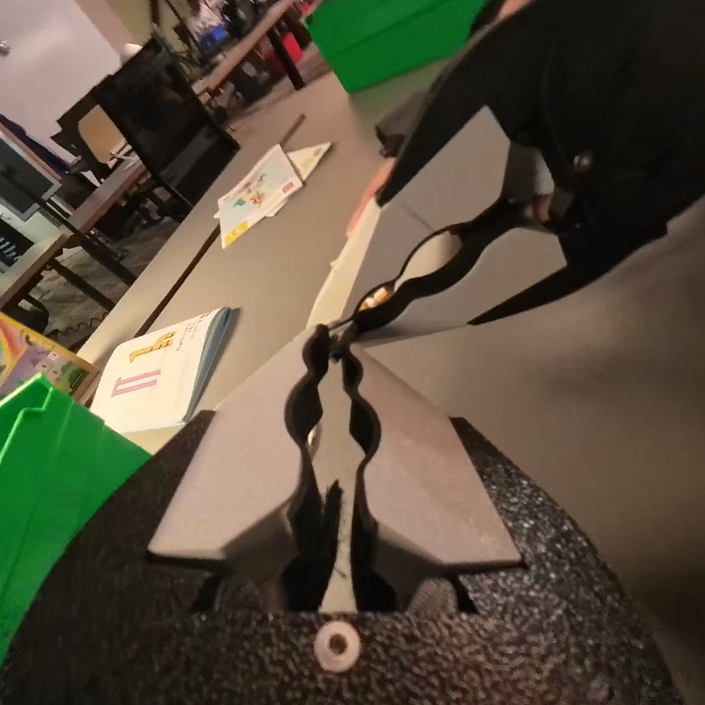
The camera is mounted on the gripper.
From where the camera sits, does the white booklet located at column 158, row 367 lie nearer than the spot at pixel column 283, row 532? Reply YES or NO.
NO

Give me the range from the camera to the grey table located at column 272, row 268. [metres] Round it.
Maybe 0.39 metres.

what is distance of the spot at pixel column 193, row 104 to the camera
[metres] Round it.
Close to 1.99 metres.

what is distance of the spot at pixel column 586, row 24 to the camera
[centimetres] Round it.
Maybe 11 centimetres.

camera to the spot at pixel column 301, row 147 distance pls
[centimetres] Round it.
57 centimetres, roughly.

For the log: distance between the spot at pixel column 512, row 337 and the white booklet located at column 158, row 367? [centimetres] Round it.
Straight line: 31 centimetres.

